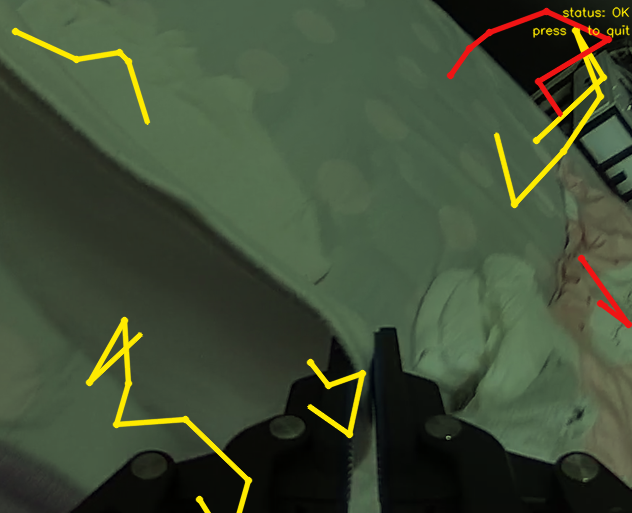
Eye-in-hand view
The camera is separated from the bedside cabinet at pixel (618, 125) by 93.0 cm.
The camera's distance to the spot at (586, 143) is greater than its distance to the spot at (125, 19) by 57.3 cm.
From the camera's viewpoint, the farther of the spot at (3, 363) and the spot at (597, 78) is the spot at (597, 78).
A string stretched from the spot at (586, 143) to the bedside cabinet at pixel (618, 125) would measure 10.8 cm.
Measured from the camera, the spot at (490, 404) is 40.2 cm away.
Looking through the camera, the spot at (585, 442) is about 51.5 cm away.
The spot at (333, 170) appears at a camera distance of 52.1 cm.
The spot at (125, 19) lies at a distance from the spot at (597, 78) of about 128.5 cm.
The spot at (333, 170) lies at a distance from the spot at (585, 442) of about 51.9 cm.
